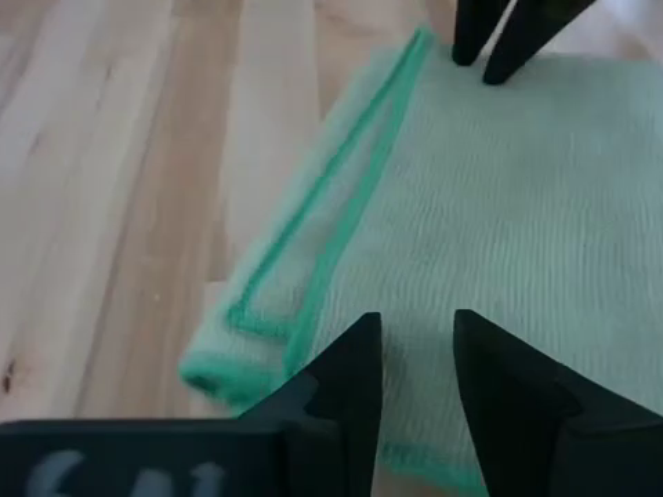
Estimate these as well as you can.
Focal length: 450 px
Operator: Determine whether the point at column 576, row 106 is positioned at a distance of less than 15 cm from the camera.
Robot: No.
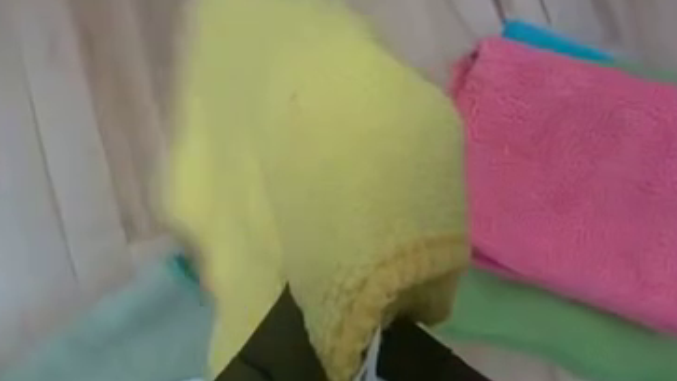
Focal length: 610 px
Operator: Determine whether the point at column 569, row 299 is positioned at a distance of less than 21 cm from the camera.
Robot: No.
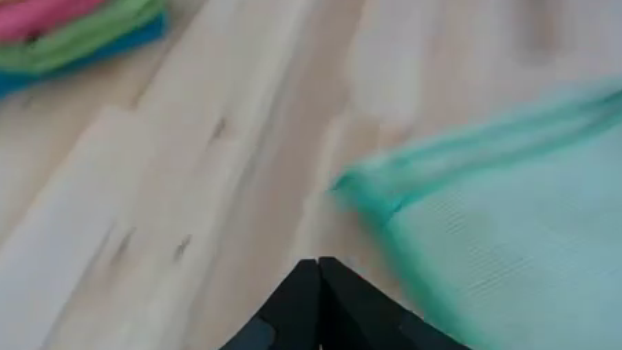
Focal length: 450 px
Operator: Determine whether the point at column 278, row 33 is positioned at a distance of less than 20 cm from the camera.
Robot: No.
